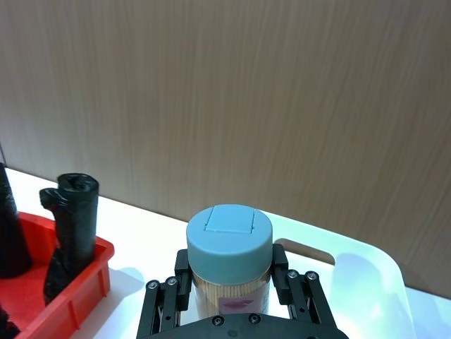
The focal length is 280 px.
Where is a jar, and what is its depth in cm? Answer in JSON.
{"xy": [229, 236], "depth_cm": 13.8}
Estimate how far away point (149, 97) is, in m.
0.427
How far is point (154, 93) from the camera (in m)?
0.421
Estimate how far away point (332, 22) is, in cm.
31.3
